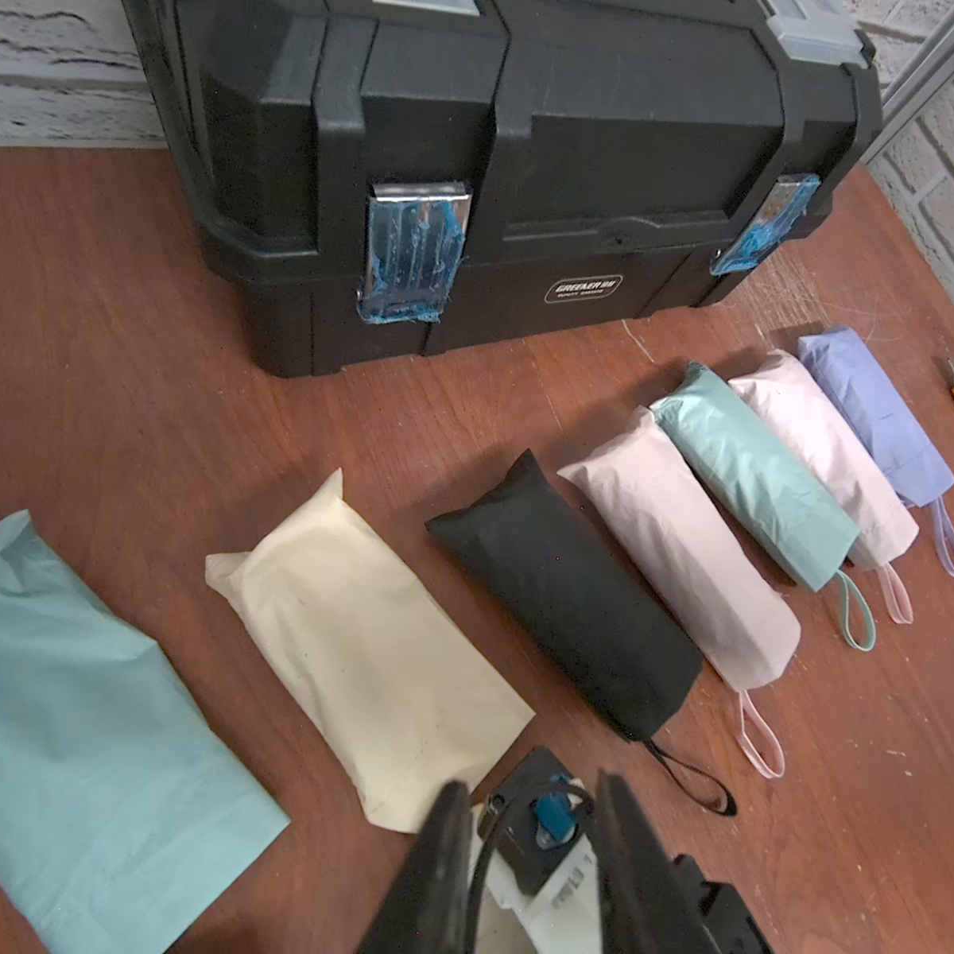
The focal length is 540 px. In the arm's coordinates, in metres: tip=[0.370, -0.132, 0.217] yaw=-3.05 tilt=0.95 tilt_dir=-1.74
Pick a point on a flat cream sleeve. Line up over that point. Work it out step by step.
Flat cream sleeve: pixel (366, 637)
Spot straight below the gripper: (406, 771)
Gap right in the picture ≈ -0.026 m
Gap up in the picture ≈ 0.057 m
Picture right, in the arm's axes = (cos(yaw), sin(yaw)) = (cos(-3.05), sin(-3.05)) = (-0.996, -0.091)
Picture up, in the arm's axes = (-sin(yaw), cos(yaw)) = (0.091, -0.996)
Move = gap right · picture right + gap up · picture up = -0.026 · (-0.996, -0.091) + 0.057 · (0.091, -0.996) = (0.031, -0.054) m
New position = tip + move = (0.370, -0.132) + (0.031, -0.054) = (0.401, -0.186) m
Length of the move = √(0.031² + (-0.054)²) = 0.062 m
Lined up to begin with (within 0.02 m)? 0.062 ≥ 0.02, so no
